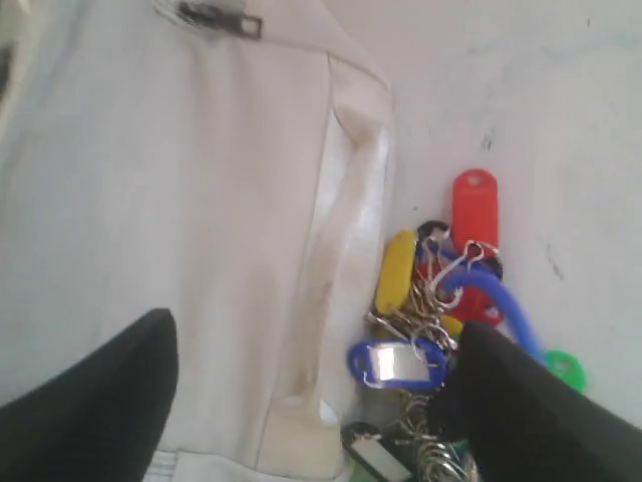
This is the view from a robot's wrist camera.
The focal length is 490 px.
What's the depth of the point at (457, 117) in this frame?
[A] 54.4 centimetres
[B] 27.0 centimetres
B
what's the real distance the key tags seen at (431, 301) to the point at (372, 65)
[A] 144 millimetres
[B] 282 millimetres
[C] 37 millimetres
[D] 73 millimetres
A
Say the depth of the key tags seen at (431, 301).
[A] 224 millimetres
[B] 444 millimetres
A
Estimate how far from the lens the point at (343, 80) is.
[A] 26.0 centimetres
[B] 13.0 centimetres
A
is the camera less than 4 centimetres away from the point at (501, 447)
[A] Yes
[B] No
B
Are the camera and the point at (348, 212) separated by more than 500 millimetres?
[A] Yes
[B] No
B
